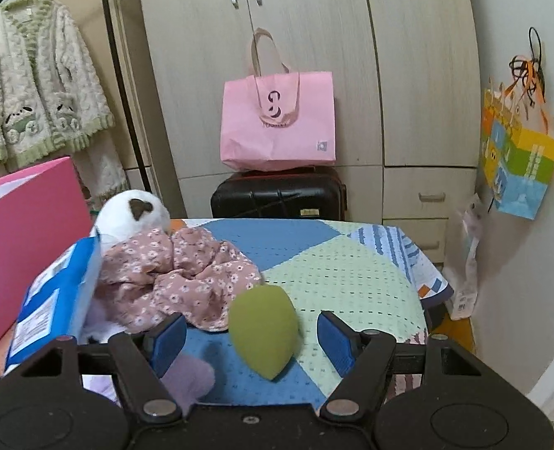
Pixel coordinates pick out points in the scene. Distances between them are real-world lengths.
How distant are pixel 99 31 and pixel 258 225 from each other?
46.14 inches

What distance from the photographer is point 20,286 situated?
222 mm

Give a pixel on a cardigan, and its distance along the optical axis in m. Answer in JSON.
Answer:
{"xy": [35, 86], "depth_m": 0.727}

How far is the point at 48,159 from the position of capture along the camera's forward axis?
822mm

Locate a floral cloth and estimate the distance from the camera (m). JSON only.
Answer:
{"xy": [180, 276], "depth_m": 0.189}

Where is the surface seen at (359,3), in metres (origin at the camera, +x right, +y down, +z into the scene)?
(0.253, -0.643, 0.705)

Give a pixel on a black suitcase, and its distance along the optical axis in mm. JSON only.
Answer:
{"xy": [280, 193], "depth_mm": 788}

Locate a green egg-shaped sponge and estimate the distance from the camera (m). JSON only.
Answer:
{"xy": [263, 330], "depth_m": 0.155}

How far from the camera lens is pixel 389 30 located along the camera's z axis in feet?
2.395

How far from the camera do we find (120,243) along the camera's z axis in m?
0.221

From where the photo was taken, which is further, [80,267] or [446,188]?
[446,188]

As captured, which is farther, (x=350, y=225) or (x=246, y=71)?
(x=246, y=71)

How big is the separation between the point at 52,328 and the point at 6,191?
37.9 cm

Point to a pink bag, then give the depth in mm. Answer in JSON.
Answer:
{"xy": [276, 127], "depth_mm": 797}

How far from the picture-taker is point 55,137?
0.812 meters

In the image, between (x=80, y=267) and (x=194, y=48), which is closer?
(x=80, y=267)

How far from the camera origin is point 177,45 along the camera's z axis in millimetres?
831

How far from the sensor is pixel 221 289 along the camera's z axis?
7.67 inches

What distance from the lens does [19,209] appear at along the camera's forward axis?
0.749ft

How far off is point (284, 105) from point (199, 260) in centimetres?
68.1

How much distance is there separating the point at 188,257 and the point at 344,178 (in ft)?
2.720

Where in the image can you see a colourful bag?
[521,160]

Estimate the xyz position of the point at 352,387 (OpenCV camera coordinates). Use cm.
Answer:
(1.8, 3.7, 6.3)
